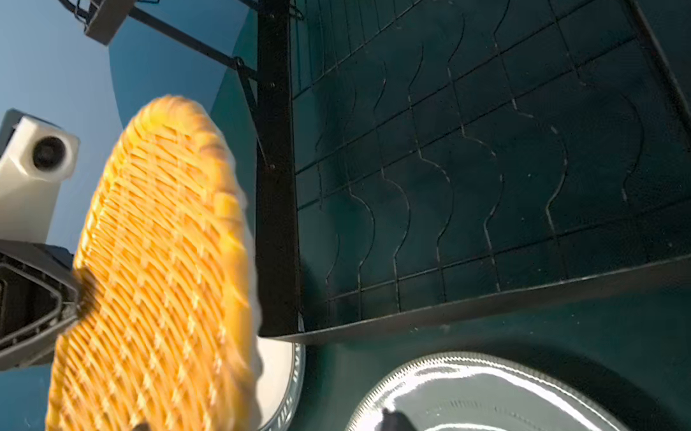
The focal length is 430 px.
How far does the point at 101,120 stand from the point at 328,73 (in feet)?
1.27

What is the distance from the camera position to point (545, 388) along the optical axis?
0.26m

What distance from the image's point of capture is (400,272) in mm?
355

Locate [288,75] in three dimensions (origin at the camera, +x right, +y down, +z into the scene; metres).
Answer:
(-0.068, -0.152, 0.484)

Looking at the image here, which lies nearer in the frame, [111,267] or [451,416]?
[111,267]

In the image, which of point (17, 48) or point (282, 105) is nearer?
point (282, 105)

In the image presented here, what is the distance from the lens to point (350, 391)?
1.206ft

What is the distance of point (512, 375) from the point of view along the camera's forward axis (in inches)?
10.83

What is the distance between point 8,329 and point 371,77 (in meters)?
0.35

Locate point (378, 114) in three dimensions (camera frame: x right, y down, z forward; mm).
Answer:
(27, -89, 409)

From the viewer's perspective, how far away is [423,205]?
357 millimetres

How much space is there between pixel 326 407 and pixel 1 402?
0.64 metres

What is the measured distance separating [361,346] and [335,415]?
0.06 m

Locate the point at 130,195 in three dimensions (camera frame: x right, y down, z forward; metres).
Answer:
(-0.106, -0.010, 0.195)

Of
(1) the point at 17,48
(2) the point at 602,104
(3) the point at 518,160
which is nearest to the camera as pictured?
(2) the point at 602,104

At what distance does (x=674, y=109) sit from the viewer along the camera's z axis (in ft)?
0.89

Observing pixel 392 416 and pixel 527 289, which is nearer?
pixel 392 416

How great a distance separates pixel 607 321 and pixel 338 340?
0.17 metres

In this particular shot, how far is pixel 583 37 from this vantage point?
308mm

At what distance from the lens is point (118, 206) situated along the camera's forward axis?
202mm

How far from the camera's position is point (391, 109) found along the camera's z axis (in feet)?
1.31

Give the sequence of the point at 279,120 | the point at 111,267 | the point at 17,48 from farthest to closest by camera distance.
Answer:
the point at 17,48
the point at 279,120
the point at 111,267

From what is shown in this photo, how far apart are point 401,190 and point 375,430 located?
0.563 ft
